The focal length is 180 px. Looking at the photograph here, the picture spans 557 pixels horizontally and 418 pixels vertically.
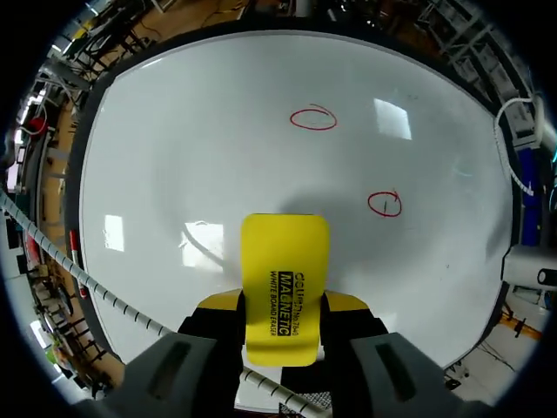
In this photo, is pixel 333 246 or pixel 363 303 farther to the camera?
pixel 333 246

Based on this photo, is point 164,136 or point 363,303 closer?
point 363,303

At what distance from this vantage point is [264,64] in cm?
15.9

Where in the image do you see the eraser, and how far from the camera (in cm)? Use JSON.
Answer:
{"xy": [284, 287], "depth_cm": 9.0}

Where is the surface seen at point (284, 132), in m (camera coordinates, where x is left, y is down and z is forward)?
(-0.001, -0.075, 0.160)

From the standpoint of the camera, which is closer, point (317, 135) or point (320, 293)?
point (320, 293)

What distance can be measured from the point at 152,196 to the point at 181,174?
4.4 centimetres

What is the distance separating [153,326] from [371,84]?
412 mm

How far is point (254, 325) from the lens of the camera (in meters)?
0.09

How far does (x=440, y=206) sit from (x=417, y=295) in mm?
110

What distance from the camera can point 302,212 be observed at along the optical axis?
0.529 feet

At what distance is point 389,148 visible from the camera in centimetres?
15.9

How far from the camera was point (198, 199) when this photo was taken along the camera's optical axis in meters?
0.16

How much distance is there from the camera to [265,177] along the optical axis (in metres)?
0.16

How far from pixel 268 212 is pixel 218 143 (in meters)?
0.08

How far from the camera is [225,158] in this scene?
0.16 metres

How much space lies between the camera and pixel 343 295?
0.298ft

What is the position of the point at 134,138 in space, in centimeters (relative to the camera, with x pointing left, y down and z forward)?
(19.0, -9.6, 16.2)
